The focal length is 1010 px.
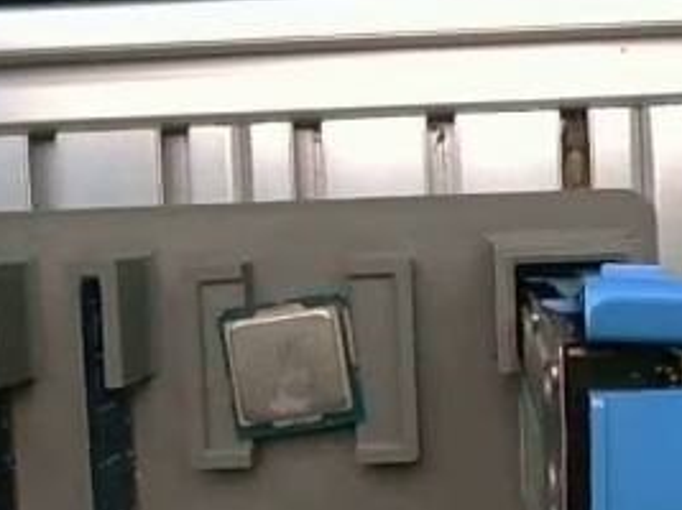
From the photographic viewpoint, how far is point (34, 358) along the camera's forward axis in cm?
31.1

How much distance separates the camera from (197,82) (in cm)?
31.4

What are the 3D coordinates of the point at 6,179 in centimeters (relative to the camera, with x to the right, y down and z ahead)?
(-9.8, -2.3, 32.3)

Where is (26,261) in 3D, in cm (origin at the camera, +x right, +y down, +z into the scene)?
(-8.9, 0.2, 31.1)

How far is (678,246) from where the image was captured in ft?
0.954

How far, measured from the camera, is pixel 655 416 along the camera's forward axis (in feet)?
0.455

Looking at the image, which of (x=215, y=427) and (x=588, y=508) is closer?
(x=588, y=508)

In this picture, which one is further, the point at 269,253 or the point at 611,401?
the point at 269,253

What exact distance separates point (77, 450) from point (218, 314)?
6.1cm

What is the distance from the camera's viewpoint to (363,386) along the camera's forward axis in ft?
0.952

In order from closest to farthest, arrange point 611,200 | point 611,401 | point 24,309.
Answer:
point 611,401
point 611,200
point 24,309

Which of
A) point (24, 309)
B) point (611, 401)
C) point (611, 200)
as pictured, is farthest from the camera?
point (24, 309)

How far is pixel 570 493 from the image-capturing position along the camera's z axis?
0.143 metres

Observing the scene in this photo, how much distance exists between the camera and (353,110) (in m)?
0.307

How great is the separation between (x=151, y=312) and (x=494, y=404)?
10.2 cm

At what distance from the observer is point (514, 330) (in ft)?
0.911

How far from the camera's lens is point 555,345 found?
154 millimetres

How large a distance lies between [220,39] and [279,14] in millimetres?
19

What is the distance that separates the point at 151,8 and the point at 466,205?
110 mm

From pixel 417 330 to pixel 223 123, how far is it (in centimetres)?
8.5

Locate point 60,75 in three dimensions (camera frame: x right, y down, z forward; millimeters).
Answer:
(-82, -54, 321)

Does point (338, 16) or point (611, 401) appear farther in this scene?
point (338, 16)
